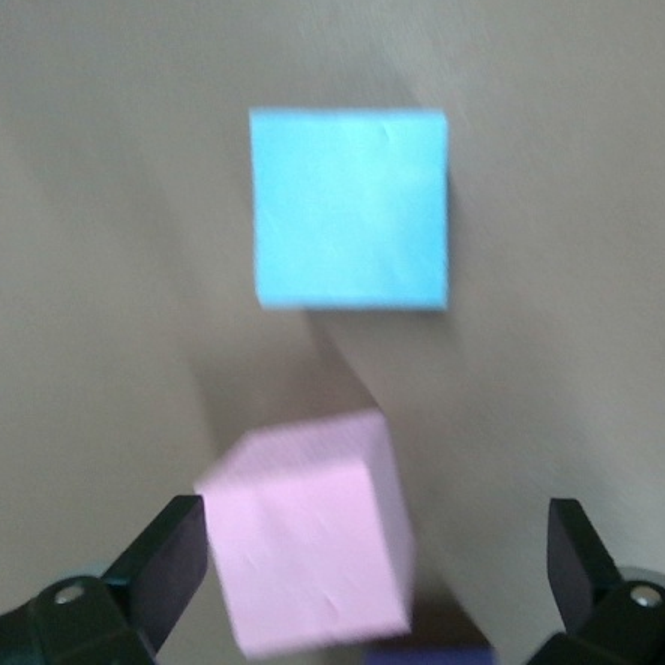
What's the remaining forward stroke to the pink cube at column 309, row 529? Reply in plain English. The forward offset of the pink cube at column 309, row 529 from the gripper's fingertips along the gripper's axis is 30mm.
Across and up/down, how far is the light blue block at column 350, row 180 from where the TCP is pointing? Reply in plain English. To face the light blue block at column 350, row 180 head-on, the hand should translate 9mm left and 101mm up.
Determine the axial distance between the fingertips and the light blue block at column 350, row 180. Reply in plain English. The forward offset of the light blue block at column 350, row 180 from the gripper's fingertips along the gripper's axis is 28mm.
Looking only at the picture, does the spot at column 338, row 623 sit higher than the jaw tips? No.
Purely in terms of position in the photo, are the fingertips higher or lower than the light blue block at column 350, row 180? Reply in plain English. In the photo, the fingertips appear lower than the light blue block at column 350, row 180.
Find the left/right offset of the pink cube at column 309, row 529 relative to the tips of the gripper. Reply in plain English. For the fingers to line up with the pink cube at column 309, row 529, the hand should shift 24mm left.
